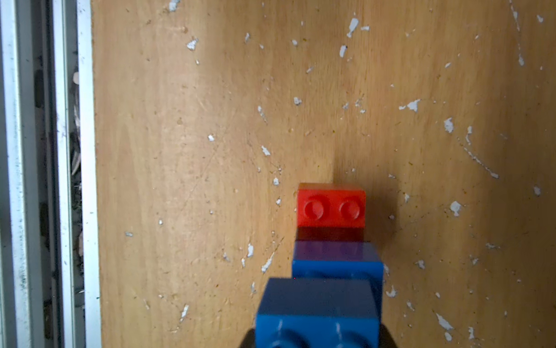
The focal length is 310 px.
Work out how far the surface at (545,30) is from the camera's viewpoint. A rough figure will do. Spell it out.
one hundred seventy-two millimetres

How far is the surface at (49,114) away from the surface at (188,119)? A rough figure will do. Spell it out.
one hundred eight millimetres

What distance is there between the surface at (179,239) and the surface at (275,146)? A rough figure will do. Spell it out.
eighty-six millimetres

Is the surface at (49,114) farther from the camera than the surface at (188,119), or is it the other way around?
the surface at (49,114)

